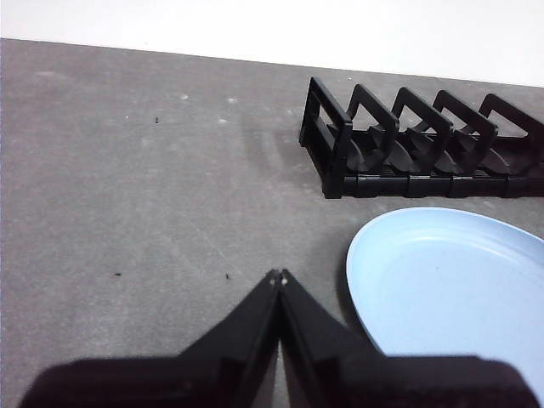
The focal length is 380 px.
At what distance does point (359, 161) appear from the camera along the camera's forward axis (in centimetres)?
38.7

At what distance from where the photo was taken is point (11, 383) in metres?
0.194

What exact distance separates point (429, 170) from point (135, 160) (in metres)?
0.293

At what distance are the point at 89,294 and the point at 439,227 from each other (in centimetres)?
27.2

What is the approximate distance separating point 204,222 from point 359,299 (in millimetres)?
141

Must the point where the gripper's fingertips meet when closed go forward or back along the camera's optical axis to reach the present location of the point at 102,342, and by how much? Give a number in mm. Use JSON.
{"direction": "forward", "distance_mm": 87}

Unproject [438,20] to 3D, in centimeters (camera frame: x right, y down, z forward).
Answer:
(28.8, -33.2, 70.0)

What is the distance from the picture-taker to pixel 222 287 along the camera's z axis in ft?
0.864

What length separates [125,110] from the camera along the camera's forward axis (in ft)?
1.507

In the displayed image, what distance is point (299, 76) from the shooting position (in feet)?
2.147

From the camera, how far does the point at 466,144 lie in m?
0.410

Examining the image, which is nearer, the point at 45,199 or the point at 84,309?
the point at 84,309

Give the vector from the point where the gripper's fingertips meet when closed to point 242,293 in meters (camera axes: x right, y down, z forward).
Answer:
(-0.024, 0.034, 0.129)

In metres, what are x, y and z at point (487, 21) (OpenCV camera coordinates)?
(0.387, -0.339, 0.716)

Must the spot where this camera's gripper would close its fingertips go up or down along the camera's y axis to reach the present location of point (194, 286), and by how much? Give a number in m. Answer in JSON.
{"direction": "down", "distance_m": 0.028}

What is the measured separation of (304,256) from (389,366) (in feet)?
0.807

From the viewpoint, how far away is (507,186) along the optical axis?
0.409 m

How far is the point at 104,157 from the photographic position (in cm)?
37.2

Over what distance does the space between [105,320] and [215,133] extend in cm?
26.7

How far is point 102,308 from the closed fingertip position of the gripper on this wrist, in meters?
0.154

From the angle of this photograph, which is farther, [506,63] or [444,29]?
[506,63]

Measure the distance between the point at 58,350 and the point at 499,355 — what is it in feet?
0.865

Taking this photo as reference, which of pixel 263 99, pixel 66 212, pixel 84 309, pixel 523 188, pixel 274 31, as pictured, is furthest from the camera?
pixel 274 31

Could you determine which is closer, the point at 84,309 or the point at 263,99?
the point at 84,309

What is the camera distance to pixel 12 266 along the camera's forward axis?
0.831ft

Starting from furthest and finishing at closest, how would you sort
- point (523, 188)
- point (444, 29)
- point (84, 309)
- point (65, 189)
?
point (444, 29), point (523, 188), point (65, 189), point (84, 309)

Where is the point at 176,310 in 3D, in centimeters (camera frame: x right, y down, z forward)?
(-6.4, 6.7, 24.4)
